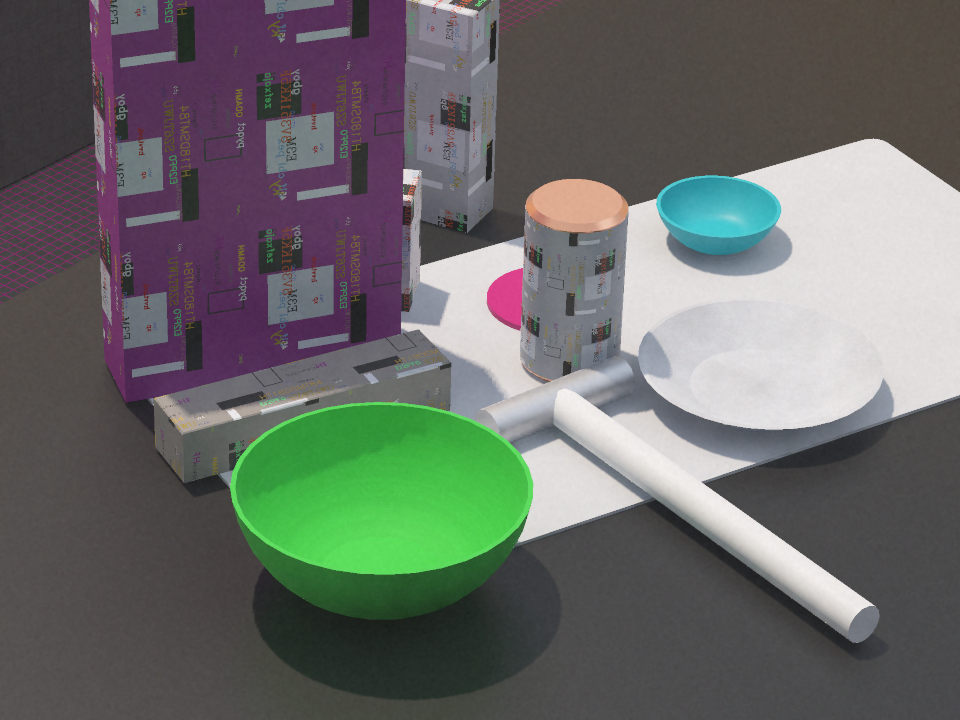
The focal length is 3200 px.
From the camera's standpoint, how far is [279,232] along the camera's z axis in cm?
202.9

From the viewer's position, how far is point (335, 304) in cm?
207.3

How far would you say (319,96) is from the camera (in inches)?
78.26

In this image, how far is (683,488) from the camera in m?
1.95

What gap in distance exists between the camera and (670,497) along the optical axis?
1954 millimetres

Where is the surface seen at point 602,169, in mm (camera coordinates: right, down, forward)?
(90, -139, 2340)

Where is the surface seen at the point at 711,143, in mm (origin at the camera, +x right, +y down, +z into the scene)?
(172, -161, 2378)

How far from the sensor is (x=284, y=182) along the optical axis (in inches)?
79.19

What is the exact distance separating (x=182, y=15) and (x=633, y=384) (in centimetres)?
38.3

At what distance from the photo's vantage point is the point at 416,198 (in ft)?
7.01

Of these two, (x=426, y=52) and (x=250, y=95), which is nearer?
(x=250, y=95)

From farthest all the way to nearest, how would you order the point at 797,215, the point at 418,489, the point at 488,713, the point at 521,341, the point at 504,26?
the point at 504,26, the point at 797,215, the point at 521,341, the point at 418,489, the point at 488,713

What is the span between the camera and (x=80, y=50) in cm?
383.5

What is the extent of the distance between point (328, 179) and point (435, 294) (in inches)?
7.29

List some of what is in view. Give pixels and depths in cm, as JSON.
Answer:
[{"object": "can", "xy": [572, 277], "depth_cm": 203.9}, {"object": "bowl", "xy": [381, 506], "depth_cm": 194.4}]

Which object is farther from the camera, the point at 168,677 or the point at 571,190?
the point at 571,190

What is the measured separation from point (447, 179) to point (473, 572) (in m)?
0.49

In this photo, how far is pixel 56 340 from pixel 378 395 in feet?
0.79
